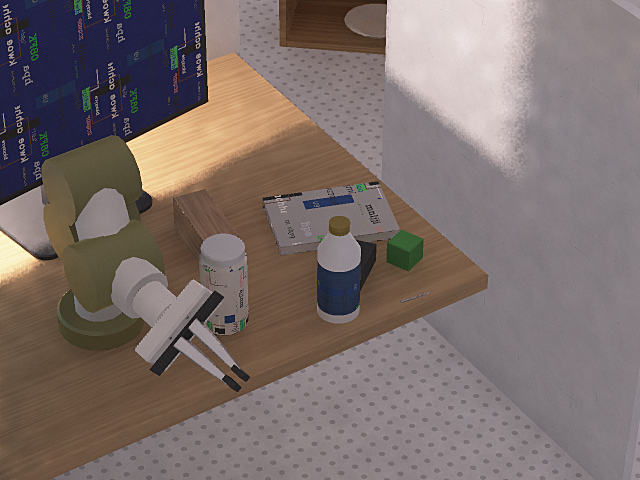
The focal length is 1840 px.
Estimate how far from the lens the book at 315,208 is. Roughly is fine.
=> 9 ft
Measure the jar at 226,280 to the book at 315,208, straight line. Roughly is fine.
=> 1 ft
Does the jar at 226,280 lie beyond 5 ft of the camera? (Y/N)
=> Y
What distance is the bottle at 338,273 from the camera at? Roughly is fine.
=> 8 ft
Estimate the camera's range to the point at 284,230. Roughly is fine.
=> 9 ft
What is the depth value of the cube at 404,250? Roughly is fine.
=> 9 ft
